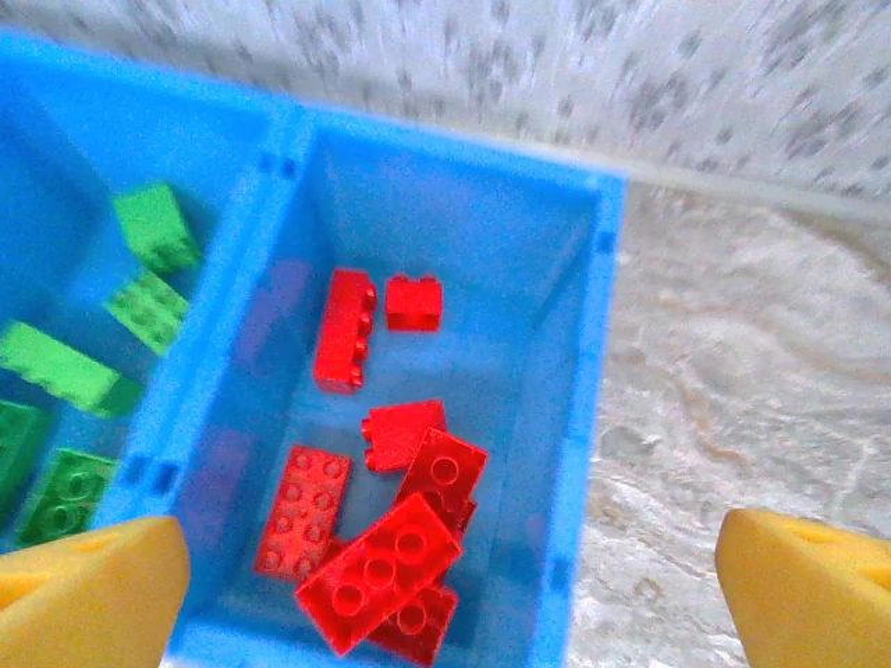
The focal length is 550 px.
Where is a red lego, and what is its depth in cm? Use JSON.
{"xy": [407, 549], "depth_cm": 22.5}
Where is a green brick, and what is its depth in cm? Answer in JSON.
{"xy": [73, 376], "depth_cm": 27.2}
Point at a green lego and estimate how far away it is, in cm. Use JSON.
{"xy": [159, 237], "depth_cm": 30.3}
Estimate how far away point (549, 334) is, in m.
0.28
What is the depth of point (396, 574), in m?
0.22
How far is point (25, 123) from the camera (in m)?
0.27
